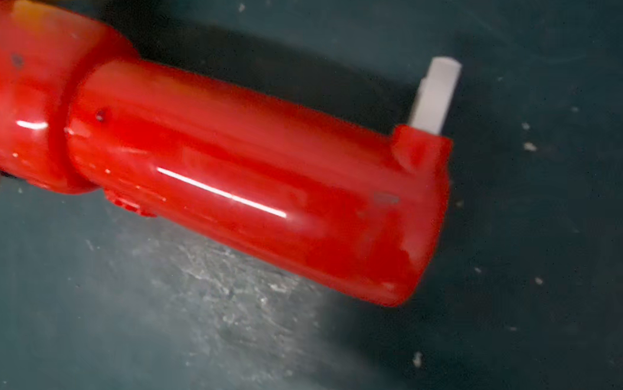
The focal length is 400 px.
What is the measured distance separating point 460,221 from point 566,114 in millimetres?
33

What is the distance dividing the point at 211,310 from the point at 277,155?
0.228ft

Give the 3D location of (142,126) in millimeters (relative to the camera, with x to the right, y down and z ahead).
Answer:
(-38, -15, 86)

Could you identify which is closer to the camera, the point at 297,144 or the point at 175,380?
the point at 297,144

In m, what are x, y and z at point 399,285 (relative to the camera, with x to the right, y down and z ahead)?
(0.018, 0.018, 0.086)

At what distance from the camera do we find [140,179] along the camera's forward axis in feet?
0.29

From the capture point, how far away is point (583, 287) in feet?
0.35

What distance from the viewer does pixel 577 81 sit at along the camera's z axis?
0.10 m

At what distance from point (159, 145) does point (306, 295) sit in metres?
0.06

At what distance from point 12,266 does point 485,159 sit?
17.5cm

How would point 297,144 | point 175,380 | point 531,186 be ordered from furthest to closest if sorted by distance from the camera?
point 175,380 → point 531,186 → point 297,144

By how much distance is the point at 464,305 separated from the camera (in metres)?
0.11

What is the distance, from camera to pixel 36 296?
14.7 centimetres

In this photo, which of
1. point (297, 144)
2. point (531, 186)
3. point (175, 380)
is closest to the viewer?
point (297, 144)

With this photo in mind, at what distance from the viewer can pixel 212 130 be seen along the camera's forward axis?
0.281 feet

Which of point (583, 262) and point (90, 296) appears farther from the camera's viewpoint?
point (90, 296)

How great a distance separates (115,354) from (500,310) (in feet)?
0.43

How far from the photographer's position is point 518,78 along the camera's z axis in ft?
0.34

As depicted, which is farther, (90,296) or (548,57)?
(90,296)

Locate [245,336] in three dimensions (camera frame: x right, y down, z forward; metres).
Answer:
(-0.022, 0.044, 0.130)

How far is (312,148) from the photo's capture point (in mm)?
86

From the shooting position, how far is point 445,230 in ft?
0.37

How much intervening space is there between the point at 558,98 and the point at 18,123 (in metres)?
0.13
